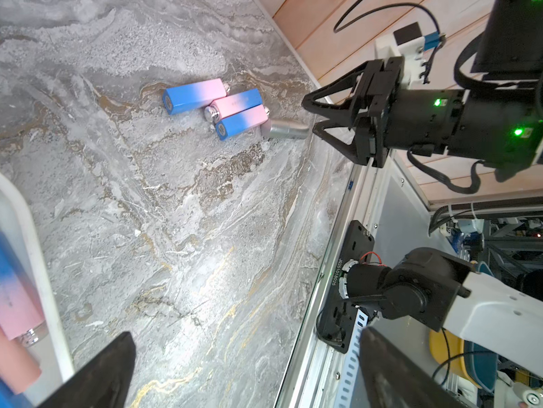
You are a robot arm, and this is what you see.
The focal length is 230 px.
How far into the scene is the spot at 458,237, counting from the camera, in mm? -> 696 mm
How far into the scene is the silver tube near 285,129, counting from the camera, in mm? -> 337 mm
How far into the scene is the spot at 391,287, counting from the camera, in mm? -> 314 mm
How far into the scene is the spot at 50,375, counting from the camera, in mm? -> 158 mm
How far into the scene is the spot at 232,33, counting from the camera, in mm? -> 303 mm
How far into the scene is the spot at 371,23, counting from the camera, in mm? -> 383 mm
